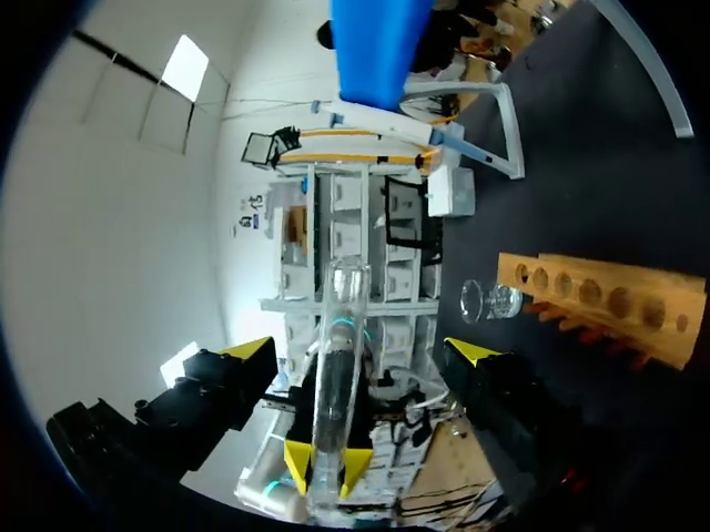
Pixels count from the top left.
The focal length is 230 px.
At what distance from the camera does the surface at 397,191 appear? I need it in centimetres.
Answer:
Depth: 167 centimeters.
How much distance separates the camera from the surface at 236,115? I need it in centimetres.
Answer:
I'd say 207 centimeters.
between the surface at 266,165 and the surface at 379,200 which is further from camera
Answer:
the surface at 379,200
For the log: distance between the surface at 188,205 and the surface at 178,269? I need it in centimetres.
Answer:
I'd say 63 centimeters.
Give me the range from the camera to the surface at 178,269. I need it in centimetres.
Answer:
Maybe 169 centimeters.
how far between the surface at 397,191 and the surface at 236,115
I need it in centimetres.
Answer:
~211 centimeters
